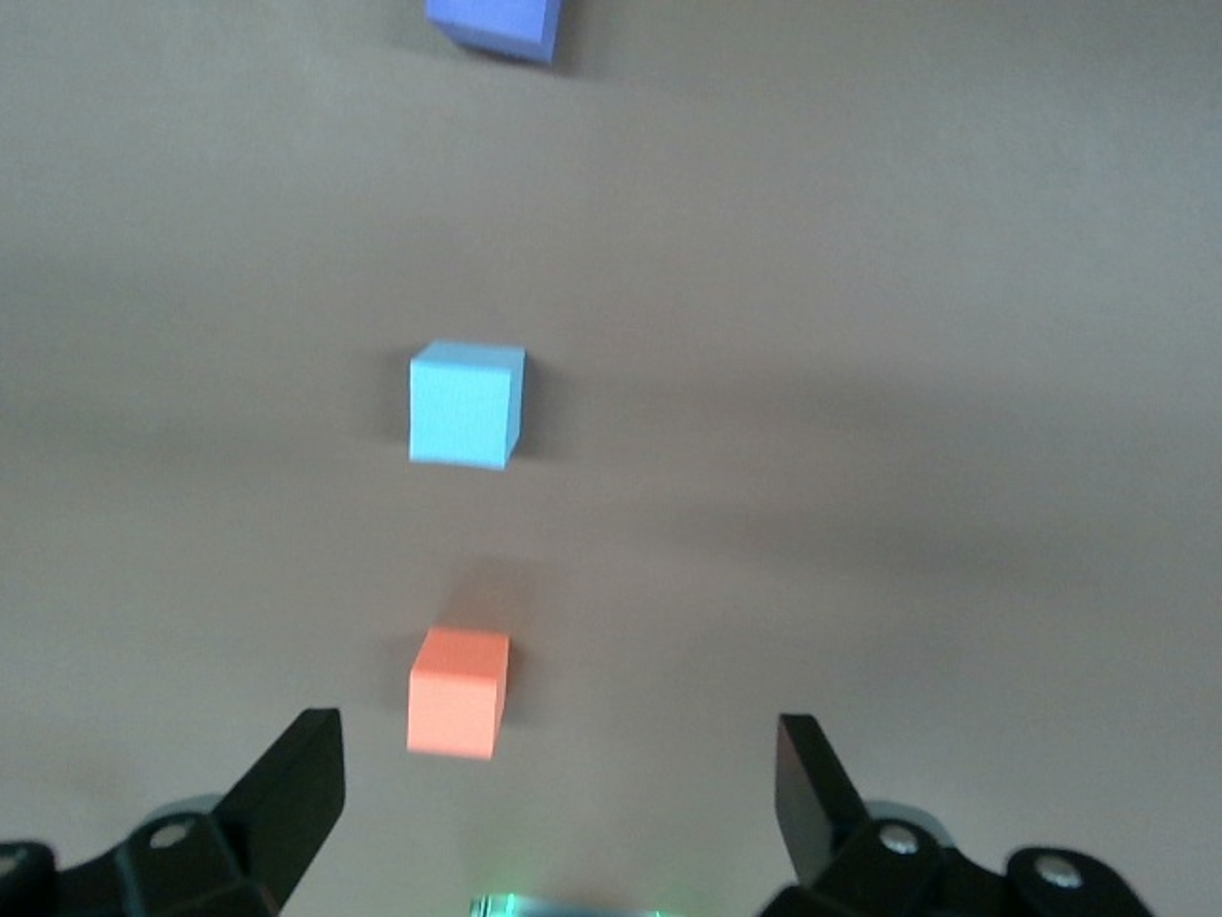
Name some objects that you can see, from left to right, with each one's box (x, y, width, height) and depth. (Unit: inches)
- orange cube: [407, 627, 103, 133]; 19.9 in
- light blue cube: [409, 340, 116, 130]; 16.9 in

